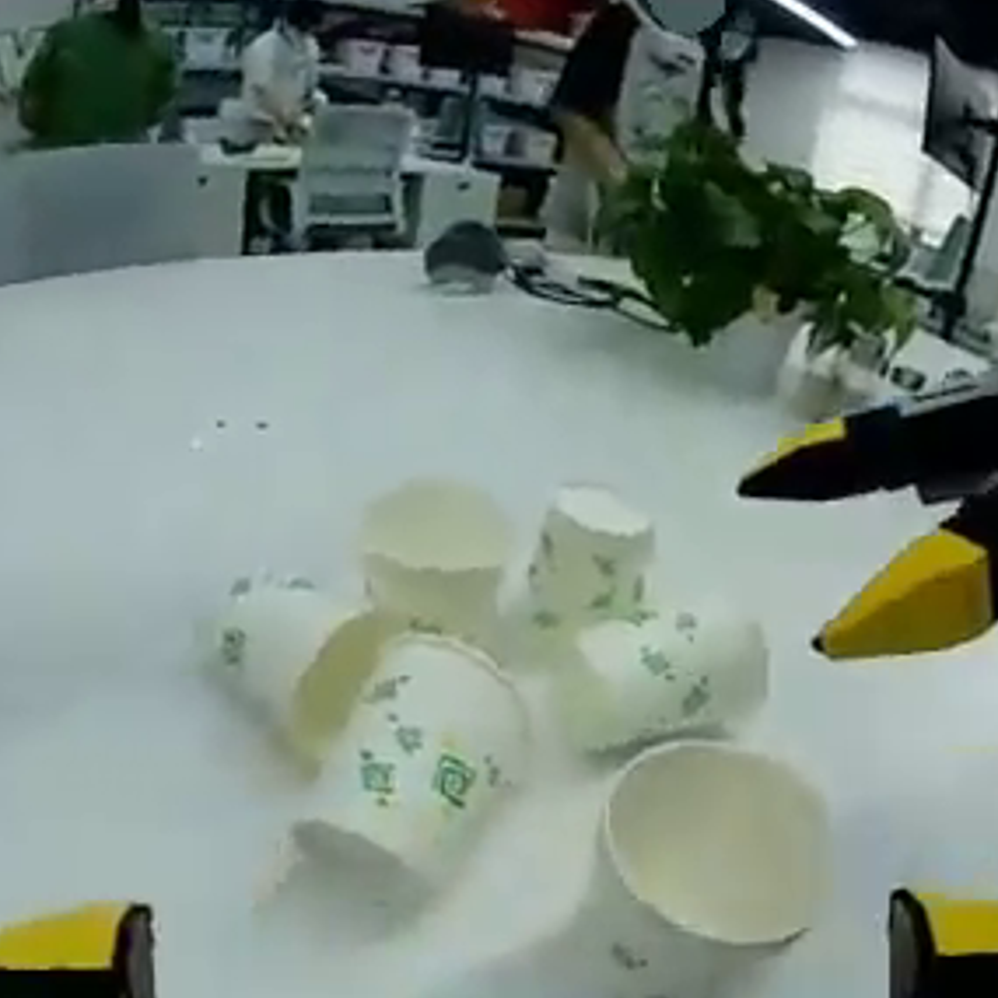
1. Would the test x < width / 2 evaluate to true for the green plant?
no
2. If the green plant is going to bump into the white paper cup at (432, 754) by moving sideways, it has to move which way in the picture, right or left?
left
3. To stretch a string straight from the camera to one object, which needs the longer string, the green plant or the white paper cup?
the green plant
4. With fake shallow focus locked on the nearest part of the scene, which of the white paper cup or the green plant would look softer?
the green plant
